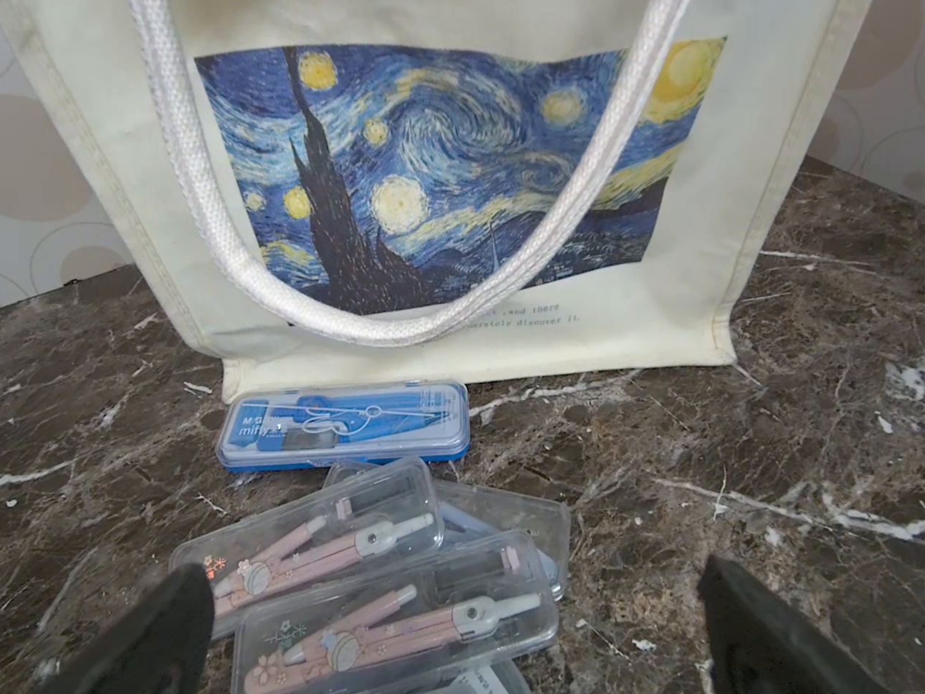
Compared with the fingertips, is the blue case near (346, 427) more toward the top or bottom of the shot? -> Top
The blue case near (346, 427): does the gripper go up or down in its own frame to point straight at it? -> Down
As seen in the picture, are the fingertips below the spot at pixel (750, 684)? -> No
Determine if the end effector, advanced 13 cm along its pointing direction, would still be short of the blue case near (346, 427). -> Yes
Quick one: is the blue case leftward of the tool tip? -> Yes
